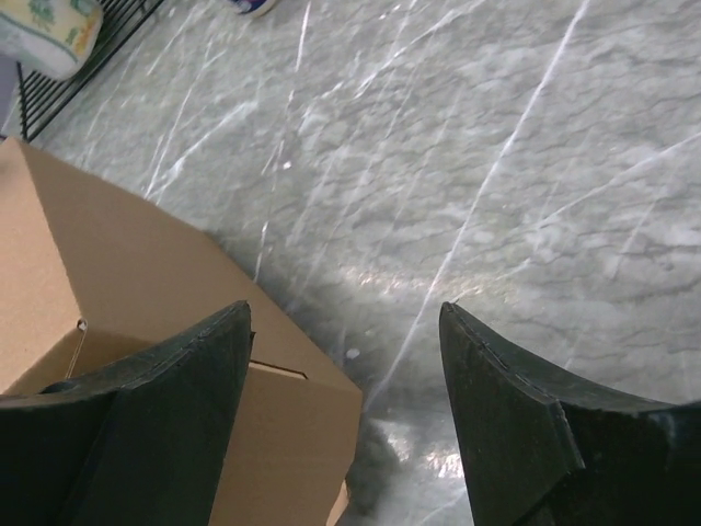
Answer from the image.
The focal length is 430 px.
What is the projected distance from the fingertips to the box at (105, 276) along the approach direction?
0.5 cm.
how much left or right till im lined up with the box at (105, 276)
Left by 7.9 cm.
